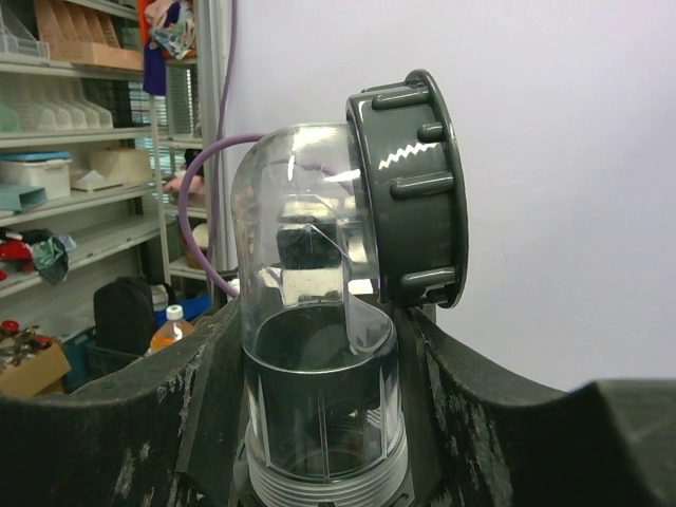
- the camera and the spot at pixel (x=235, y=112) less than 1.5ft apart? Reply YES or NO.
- NO
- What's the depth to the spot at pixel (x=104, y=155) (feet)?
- about 7.9ft
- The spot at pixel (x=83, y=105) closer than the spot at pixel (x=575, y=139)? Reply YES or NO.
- NO
